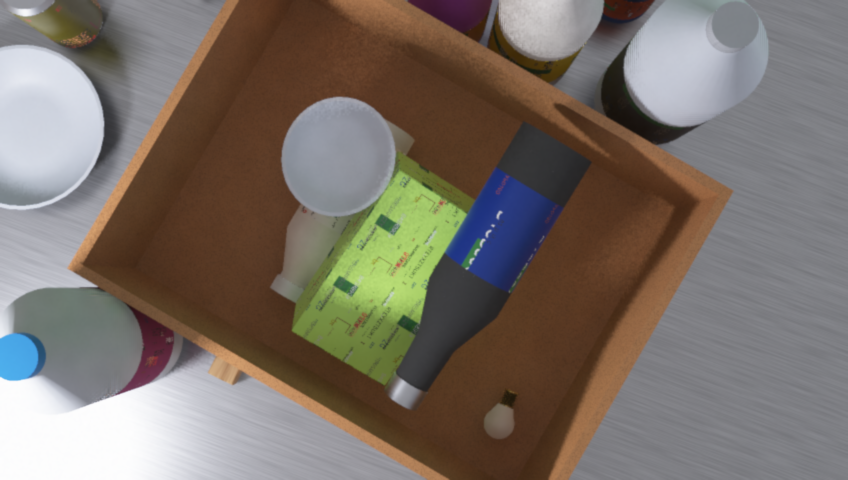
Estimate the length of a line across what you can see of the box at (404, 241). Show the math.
True span: about 16.6 cm
Edge pixels: (334, 355), (443, 180)
Apparent span = sqrt((443 - 334)^2 + (355 - 180)^2) = 206 px
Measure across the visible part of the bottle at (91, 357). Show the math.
True span: about 8.6 cm
Edge pixels: (91, 287), (91, 404)
Apparent span = 404 - 287 = 117 px
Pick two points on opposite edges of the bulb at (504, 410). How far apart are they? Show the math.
True span: about 4.3 cm
Edge pixels: (492, 436), (514, 392)
Apparent span = sqrt((514 - 492)^2 + (436 - 392)^2) = 49 px
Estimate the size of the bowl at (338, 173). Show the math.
True span: about 9.4 cm
Edge pixels: (338, 97), (338, 215)
Apparent span = 215 - 97 = 118 px
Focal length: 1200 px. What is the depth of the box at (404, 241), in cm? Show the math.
Depth = focal length * true span / apparent span = 1200 * 16.6 / 206 = 96.7 cm
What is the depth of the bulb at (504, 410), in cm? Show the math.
Depth = focal length * true span / apparent span = 1200 * 4.3 / 49 = 105.3 cm
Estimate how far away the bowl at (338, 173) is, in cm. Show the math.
Depth = focal length * true span / apparent span = 1200 * 9.4 / 118 = 95.6 cm
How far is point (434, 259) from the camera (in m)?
0.941
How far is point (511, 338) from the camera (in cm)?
105.5
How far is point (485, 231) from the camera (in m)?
0.880
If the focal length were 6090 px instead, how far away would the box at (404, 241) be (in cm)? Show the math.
Depth = focal length * true span / apparent span = 6090 * 16.6 / 206 = 490.7 cm
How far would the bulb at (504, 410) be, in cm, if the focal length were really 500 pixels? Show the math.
Depth = focal length * true span / apparent span = 500 * 4.3 / 49 = 43.9 cm
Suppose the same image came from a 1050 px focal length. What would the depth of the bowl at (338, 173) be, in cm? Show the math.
Depth = focal length * true span / apparent span = 1050 * 9.4 / 118 = 83.6 cm
